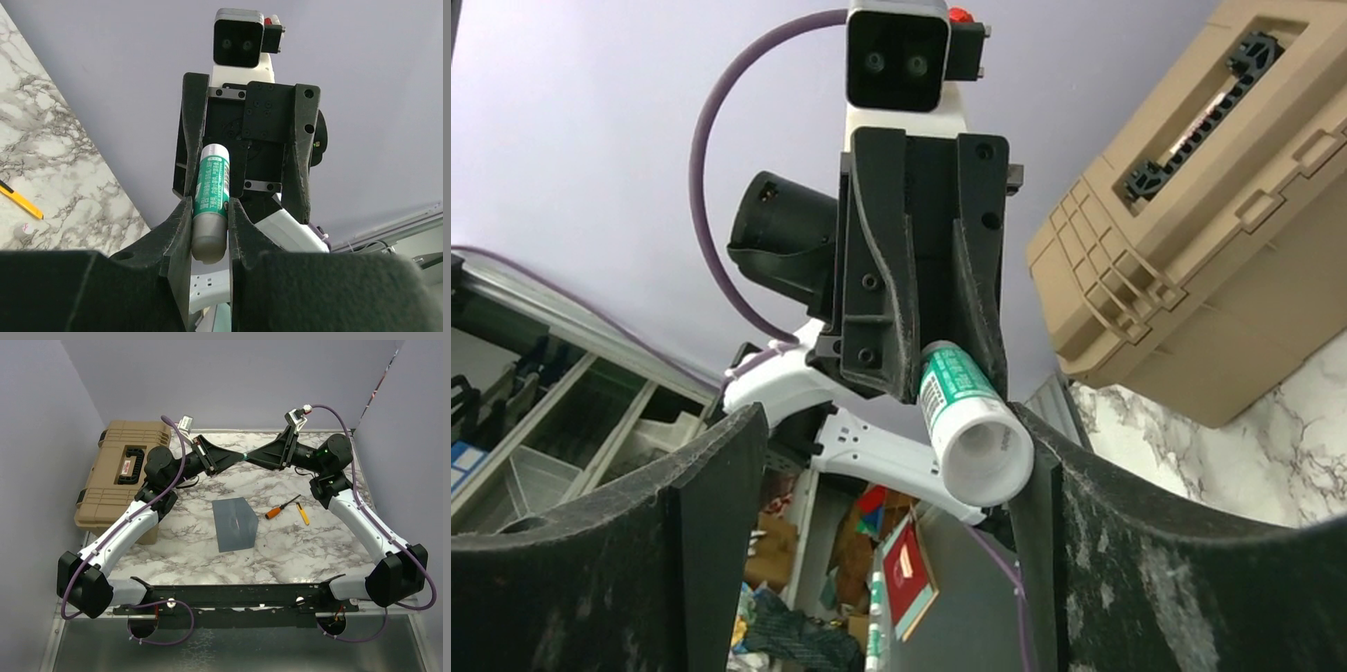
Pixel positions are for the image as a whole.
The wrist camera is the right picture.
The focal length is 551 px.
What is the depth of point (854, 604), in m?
2.467
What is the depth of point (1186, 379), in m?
0.503
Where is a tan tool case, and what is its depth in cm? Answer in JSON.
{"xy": [1208, 210], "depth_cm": 41.1}
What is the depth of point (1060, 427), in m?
0.799
